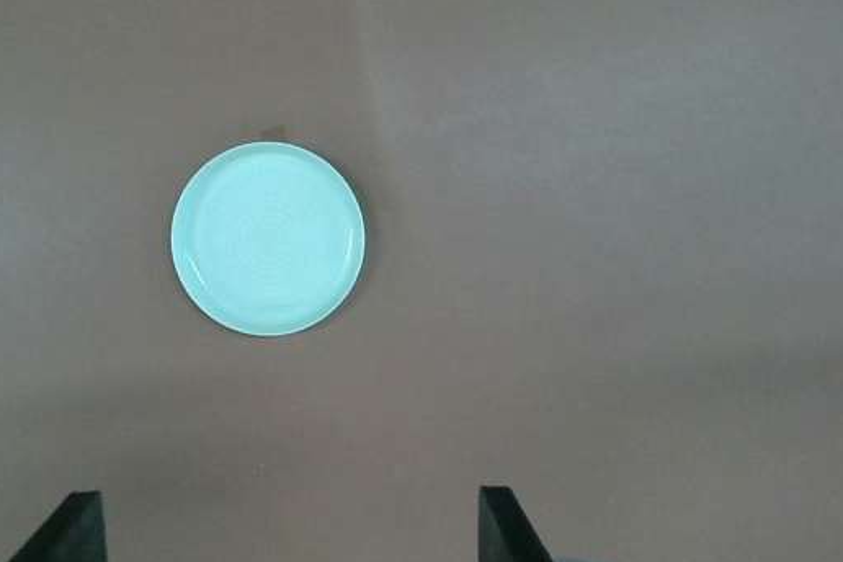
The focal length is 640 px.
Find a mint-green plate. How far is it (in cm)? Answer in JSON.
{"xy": [267, 229], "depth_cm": 62.0}
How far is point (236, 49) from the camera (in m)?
0.615
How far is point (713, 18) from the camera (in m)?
0.606
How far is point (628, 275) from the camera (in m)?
0.614
